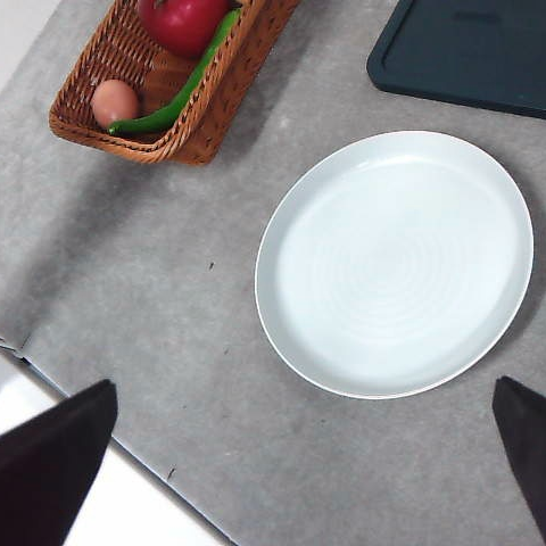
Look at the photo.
(1) Is the white plate at pixel (x=396, y=261) offset to the right relative to the end effector?
Solution: Yep
(2) The tomato at pixel (x=181, y=22) stays where it is. Does the white plate at pixel (x=396, y=261) need to be moved left or right to reach it?
Solution: left
(3) Would advancing the gripper 90 cm along its pointing direction carry the fingertips beyond the point level with the tomato at pixel (x=181, y=22)?
Solution: Yep
(4) Can you tell me whether the gripper should move up or down in the image to get closer to the tomato at pixel (x=181, y=22)?
Solution: up
(5) Assess: does a 47 cm forward motion of the gripper take the fingertips past the white plate at pixel (x=396, y=261)?
Solution: Yep
(6) In the frame, which way do you look from the white plate at pixel (x=396, y=261) to find the tomato at pixel (x=181, y=22): down or up?
Solution: up
